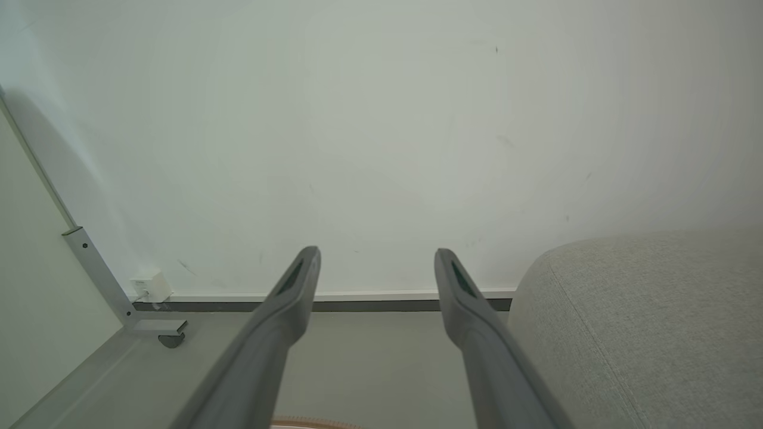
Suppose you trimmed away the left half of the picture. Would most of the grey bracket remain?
Yes
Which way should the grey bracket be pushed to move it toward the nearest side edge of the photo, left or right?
Right
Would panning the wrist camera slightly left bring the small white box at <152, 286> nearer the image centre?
Yes
